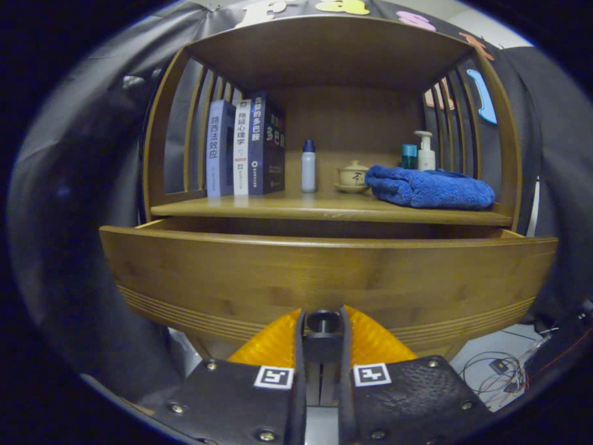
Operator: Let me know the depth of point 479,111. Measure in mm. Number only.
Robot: 422
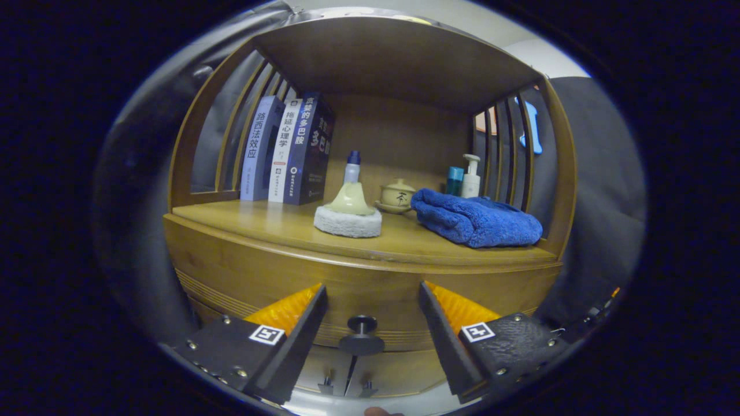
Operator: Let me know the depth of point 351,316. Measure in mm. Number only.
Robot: 142
